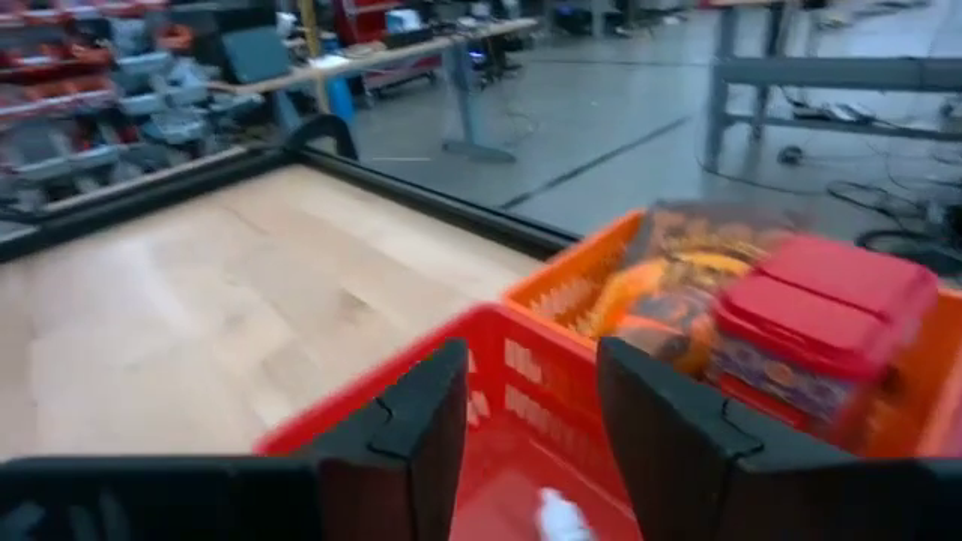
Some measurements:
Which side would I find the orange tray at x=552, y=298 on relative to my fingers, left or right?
right

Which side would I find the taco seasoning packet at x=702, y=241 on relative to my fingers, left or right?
right

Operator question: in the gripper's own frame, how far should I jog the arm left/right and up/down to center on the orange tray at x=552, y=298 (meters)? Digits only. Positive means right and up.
0.023, -0.038

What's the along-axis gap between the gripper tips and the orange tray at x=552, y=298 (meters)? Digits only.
0.120

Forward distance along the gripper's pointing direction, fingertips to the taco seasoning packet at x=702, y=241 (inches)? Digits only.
5.3

